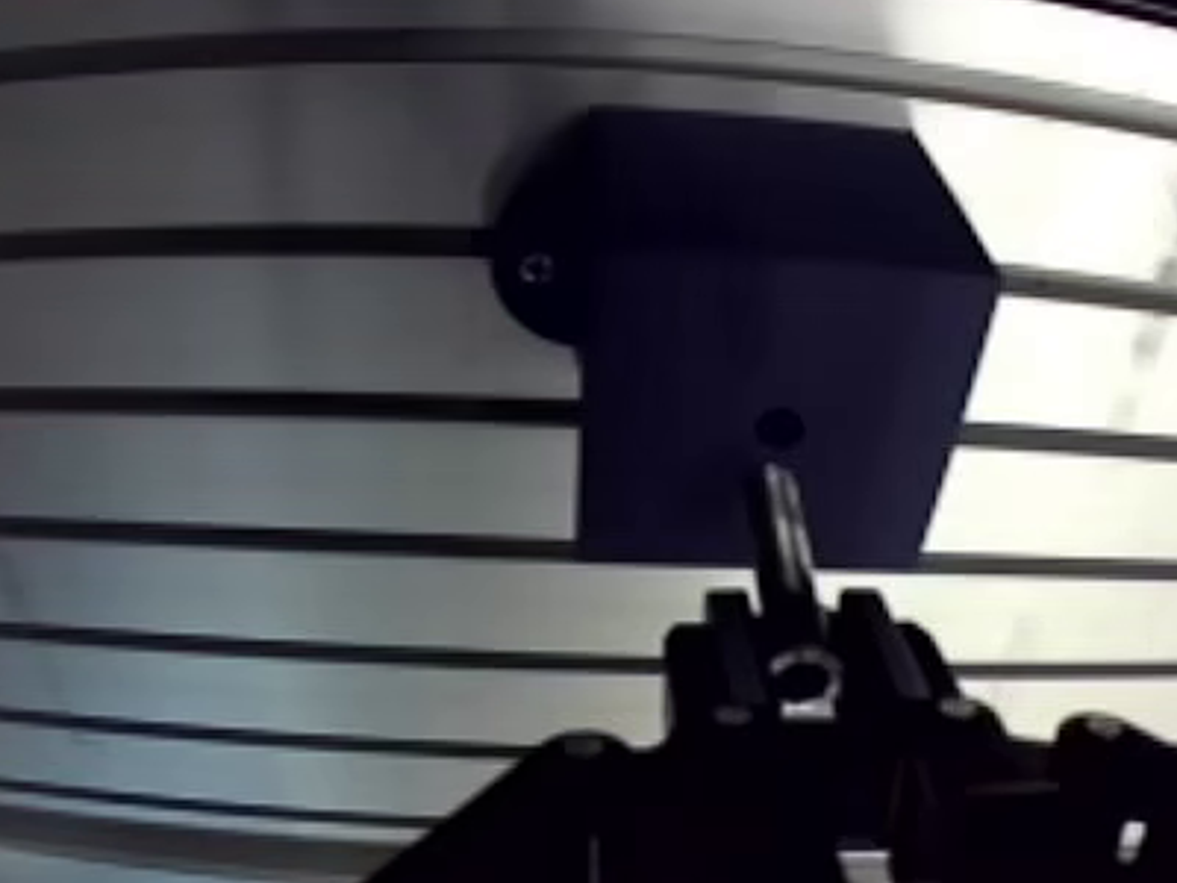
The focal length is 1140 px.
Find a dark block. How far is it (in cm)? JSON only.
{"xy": [766, 281], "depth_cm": 19.3}
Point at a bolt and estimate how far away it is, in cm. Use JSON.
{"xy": [787, 534], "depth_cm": 18.9}
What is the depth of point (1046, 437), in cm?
30.7
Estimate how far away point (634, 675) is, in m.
0.371
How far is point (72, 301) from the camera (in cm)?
27.2
